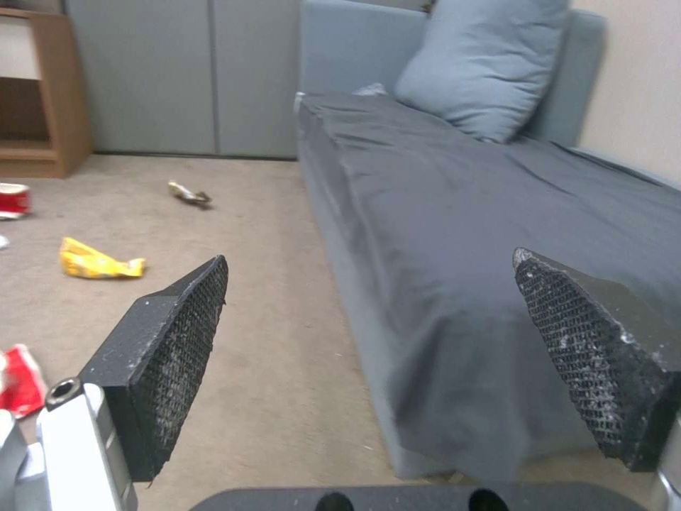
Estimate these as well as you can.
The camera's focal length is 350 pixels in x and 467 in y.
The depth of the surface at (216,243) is 106.6 cm.
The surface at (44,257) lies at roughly 90.4 cm from the camera.
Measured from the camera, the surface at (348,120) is 89.7 cm away.
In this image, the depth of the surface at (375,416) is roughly 66.0 cm.
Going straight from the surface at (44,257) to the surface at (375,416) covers 91.5 cm.
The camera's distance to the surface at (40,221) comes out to 105.1 cm.
